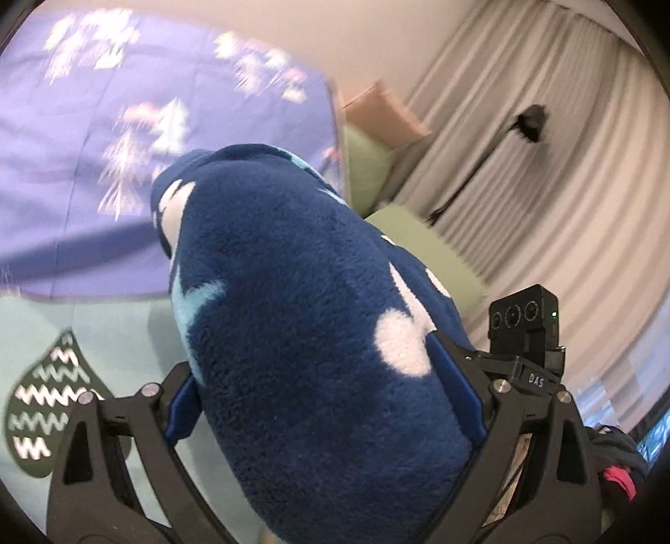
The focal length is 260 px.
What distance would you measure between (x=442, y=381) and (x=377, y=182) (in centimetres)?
105.4

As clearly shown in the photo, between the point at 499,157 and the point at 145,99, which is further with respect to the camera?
the point at 499,157

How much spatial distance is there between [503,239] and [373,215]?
547mm

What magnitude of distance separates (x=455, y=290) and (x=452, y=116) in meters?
0.81

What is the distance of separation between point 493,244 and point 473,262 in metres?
0.11

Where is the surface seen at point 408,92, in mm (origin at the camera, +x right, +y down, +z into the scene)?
(431, -891, 1064)

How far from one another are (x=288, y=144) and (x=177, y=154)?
328 mm

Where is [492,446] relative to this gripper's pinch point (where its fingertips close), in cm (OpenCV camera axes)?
(4.1, 1.0, -8.9)

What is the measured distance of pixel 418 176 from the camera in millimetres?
1093

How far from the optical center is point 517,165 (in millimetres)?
753

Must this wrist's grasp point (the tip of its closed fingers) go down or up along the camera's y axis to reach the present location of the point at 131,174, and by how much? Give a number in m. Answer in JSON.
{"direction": "up", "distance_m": 0.196}

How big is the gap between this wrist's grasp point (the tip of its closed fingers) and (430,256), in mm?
843

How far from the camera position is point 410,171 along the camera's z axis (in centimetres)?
112.4

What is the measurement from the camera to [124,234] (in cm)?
31.2

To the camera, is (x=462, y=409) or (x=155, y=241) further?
(x=155, y=241)

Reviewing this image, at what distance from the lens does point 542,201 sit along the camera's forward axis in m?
0.70

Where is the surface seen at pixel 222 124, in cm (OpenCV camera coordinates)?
(-25.0, -34.1, 52.2)

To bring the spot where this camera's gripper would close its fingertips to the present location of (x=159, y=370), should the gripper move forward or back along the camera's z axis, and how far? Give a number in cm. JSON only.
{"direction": "forward", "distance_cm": 6.4}

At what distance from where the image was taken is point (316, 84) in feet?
2.51

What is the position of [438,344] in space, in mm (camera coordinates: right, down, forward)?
(44, 31, 90)

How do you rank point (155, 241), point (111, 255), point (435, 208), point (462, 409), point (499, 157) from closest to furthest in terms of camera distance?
point (462, 409)
point (111, 255)
point (155, 241)
point (499, 157)
point (435, 208)

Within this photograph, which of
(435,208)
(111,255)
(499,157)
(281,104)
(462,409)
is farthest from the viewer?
(435,208)

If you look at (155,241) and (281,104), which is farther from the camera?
(281,104)

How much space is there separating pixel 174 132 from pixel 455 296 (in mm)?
925

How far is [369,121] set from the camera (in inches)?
35.75

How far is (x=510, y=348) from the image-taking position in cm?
15.5

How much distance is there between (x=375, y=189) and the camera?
106.3 centimetres
